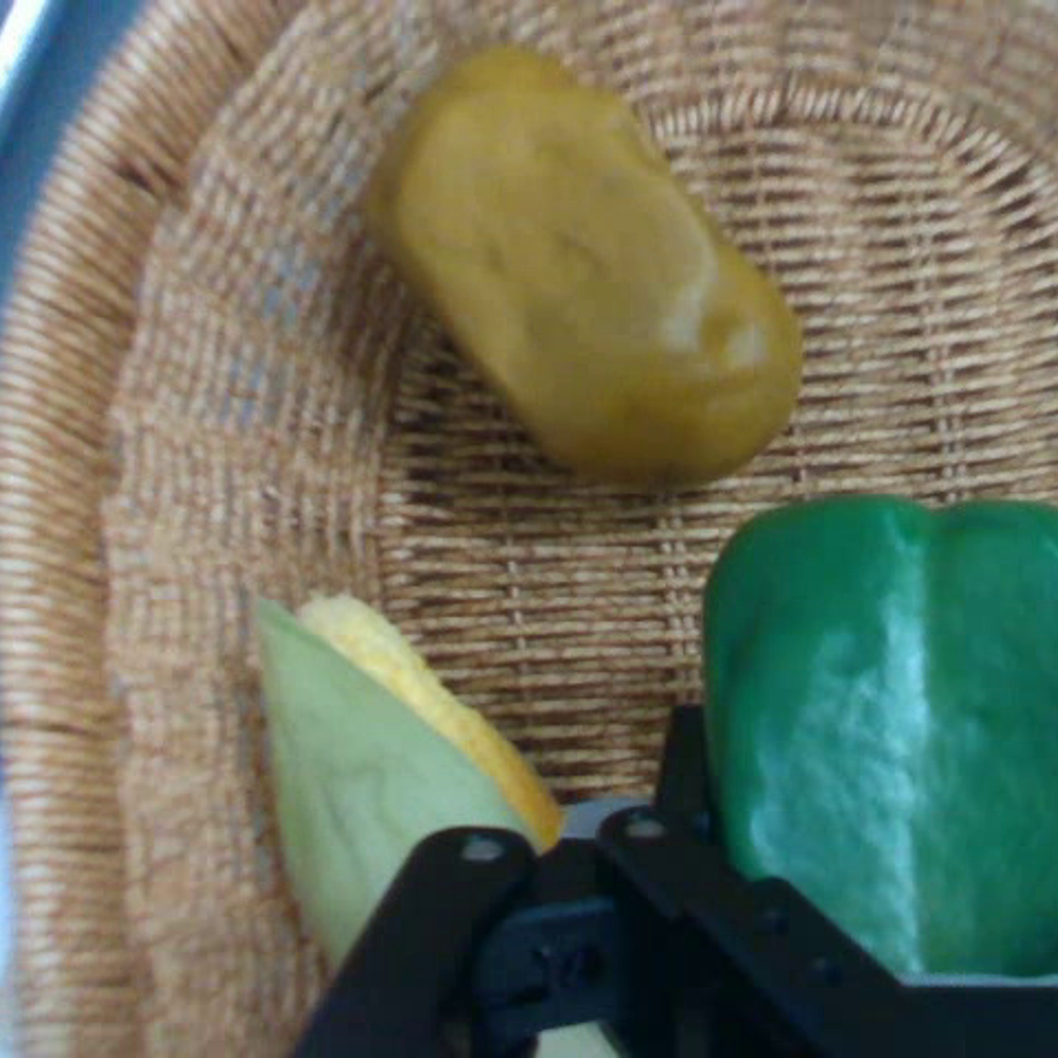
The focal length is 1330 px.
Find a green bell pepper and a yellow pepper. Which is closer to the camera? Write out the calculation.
Green bell pepper: at (944, 748), depth: about 14.2 cm
Yellow pepper: at (642, 347), depth: about 23.5 cm
Depths: 14.2 < 23.5
Closer: green bell pepper
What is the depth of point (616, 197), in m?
0.236
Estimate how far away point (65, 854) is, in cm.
21.5
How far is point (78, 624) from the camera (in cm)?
22.5
